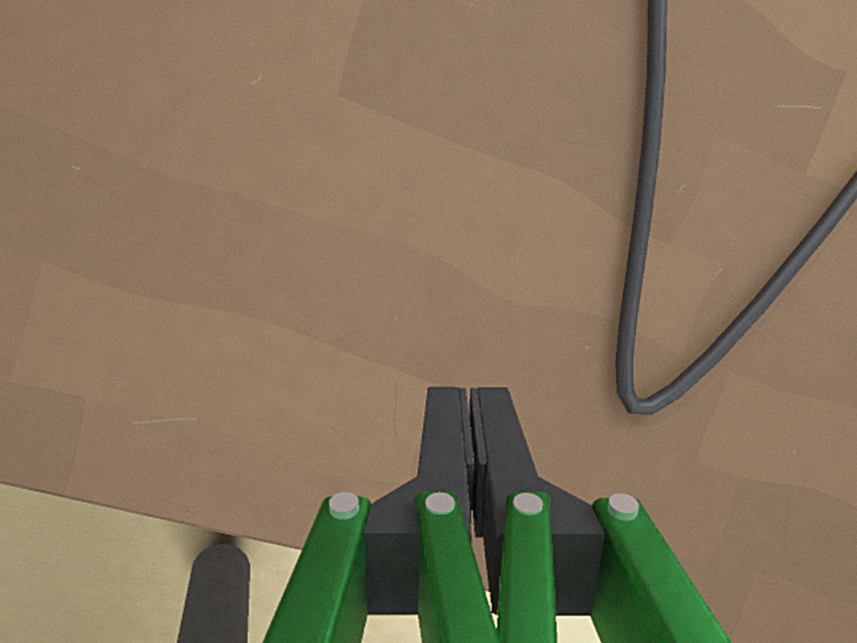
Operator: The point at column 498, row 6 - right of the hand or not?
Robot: yes
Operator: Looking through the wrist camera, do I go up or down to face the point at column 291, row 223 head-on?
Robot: Aiming the end effector at the point at column 291, row 223 requires, in the camera image, a move up.
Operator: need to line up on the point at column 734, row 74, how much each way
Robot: To line the gripper up with the point at column 734, row 74, it should move 10.7 cm to the right and 5.7 cm up.
